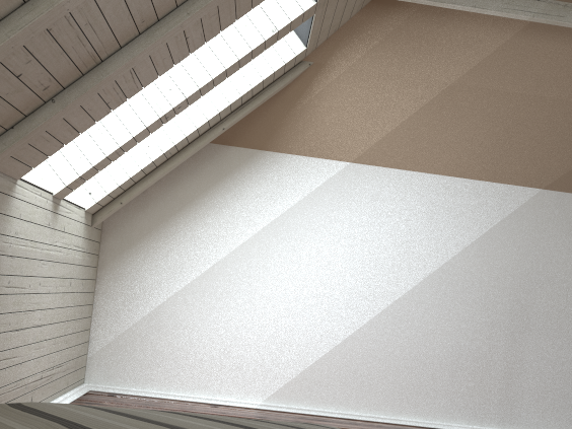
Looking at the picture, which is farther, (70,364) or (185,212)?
(185,212)

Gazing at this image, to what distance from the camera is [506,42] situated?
13.8 ft

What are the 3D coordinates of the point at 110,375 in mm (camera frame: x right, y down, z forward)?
(-876, 804, 4442)

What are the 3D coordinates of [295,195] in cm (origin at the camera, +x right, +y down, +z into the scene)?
(5, -9, 455)

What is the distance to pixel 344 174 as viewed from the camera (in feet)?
15.0

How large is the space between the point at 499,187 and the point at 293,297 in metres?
1.21

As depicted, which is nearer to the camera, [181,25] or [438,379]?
[181,25]

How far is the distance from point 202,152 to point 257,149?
273 millimetres

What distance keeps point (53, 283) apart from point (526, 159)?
2404mm

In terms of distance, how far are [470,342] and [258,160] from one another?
143 centimetres

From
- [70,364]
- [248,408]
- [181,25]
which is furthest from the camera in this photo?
[248,408]

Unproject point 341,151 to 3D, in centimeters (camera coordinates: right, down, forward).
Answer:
(28, -31, 454)

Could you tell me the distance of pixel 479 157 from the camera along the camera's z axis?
4520 mm

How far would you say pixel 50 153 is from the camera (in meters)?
2.88

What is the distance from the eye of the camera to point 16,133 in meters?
2.42

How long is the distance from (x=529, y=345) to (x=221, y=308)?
5.26 feet

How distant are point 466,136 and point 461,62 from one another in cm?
39

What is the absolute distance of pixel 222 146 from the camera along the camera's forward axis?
14.9 ft

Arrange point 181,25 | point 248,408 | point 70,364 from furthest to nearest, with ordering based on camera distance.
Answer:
point 248,408 → point 70,364 → point 181,25

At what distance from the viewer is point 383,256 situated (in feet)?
14.9

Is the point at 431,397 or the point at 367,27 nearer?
the point at 367,27

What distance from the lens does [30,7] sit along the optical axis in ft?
6.05

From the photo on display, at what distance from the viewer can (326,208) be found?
4.55 m
